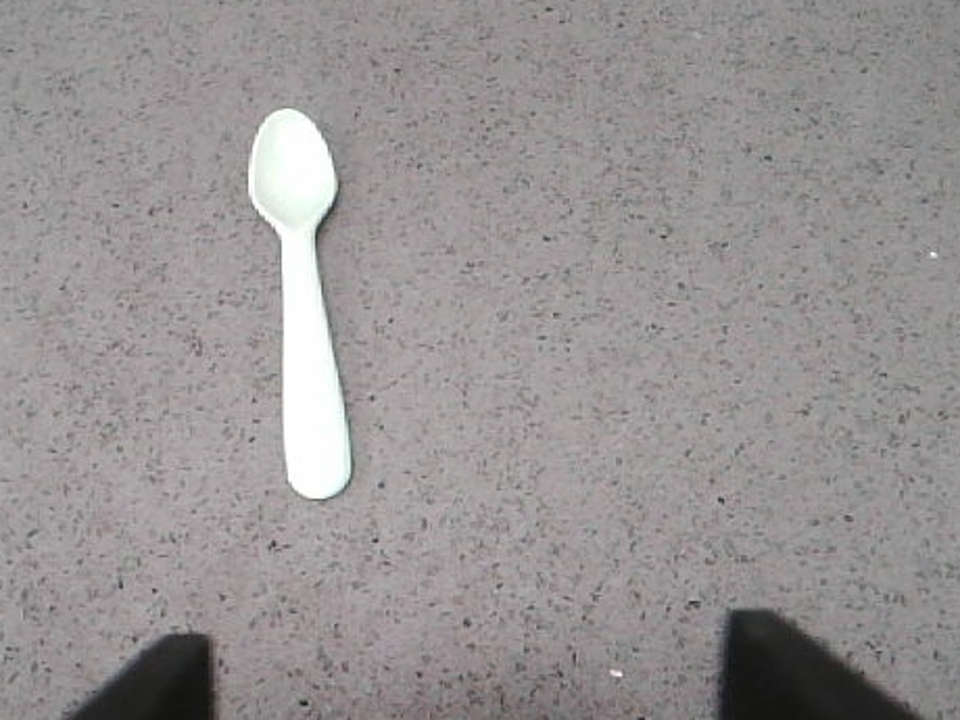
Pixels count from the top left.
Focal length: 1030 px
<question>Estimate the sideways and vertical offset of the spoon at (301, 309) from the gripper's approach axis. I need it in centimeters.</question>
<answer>Left by 5.3 cm / down by 2.3 cm</answer>
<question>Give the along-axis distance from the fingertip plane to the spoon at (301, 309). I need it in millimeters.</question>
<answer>253 mm</answer>
